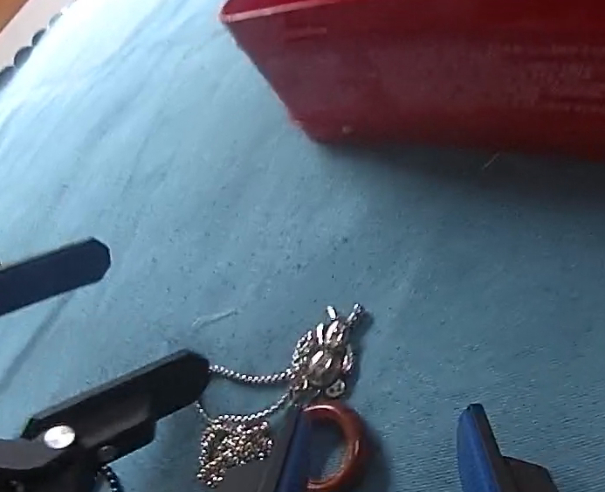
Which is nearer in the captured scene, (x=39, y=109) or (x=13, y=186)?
(x=13, y=186)

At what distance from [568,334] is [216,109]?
0.210 metres

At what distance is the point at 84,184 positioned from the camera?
12.48 inches

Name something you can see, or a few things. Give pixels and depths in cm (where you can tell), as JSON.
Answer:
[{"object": "brown ring", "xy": [340, 447]}, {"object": "red tray", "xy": [601, 97], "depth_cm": 12.8}, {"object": "silver chain necklace", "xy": [287, 386]}]

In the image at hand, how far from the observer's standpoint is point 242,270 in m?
0.205

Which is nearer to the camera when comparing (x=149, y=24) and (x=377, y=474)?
(x=377, y=474)

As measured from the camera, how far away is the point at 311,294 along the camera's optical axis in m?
0.181

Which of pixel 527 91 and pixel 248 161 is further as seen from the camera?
pixel 248 161

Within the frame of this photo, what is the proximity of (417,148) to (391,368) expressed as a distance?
8.4 cm

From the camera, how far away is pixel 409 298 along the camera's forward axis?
16.1 cm

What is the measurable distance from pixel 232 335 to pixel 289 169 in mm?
73

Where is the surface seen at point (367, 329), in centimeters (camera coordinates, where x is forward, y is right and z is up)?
(16.4, 2.0, -2.6)

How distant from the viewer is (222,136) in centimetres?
26.0

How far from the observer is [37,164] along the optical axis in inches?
15.23

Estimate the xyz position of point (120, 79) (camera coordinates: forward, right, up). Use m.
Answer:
(0.381, -0.141, 0.126)

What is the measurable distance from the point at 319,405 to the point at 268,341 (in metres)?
0.037

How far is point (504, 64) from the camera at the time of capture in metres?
0.137

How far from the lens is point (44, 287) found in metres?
0.186
